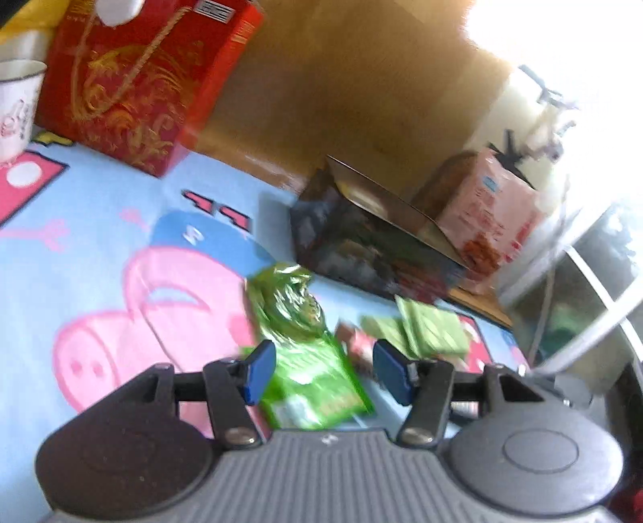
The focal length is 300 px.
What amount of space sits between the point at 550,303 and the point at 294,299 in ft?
2.33

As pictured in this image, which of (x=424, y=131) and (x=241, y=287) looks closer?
(x=241, y=287)

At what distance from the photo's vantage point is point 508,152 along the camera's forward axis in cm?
46.6

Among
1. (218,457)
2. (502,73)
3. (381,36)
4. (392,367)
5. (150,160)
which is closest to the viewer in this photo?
(218,457)

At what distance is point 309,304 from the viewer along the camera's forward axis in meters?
0.24

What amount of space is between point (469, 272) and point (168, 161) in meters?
0.50

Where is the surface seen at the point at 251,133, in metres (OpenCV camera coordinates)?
(-0.106, -0.193, 0.367)

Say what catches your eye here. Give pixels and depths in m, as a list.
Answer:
- green snack bag (306, 350): 0.197 m
- dark open box (362, 237): 0.279 m
- blue cartoon mat (80, 250): 0.153 m
- tall red box (133, 81): 0.187 m
- large pink snack bag (490, 221): 0.463 m

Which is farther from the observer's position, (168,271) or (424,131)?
(424,131)

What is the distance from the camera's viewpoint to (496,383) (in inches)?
2.98

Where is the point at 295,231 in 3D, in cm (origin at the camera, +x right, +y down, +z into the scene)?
(-3.8, -4.8, 32.6)

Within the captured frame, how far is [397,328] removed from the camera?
0.893ft

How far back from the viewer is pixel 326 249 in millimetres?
281

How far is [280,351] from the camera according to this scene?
18.6cm

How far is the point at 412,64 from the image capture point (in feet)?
1.06

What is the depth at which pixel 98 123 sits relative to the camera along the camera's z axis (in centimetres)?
20.3

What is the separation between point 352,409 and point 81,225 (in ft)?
0.78

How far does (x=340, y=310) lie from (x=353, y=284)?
0.151 ft
